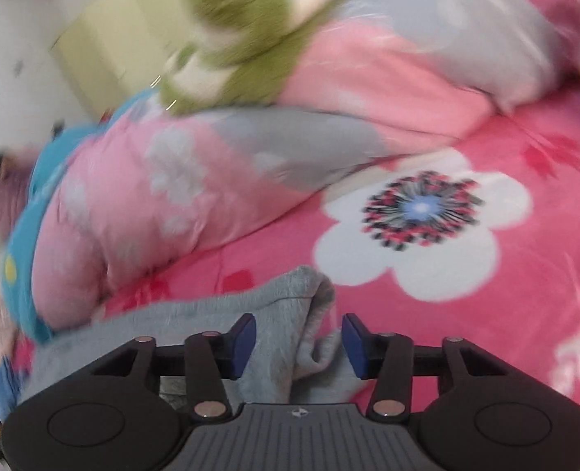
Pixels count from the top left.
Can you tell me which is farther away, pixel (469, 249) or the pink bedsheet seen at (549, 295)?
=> Pixel (469, 249)
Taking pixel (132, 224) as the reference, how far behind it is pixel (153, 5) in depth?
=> 102.0 cm
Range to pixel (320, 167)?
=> 36.6 cm
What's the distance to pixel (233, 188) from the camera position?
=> 37.9 cm
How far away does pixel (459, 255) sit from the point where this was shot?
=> 23.3 cm
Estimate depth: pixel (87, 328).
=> 43.6 cm
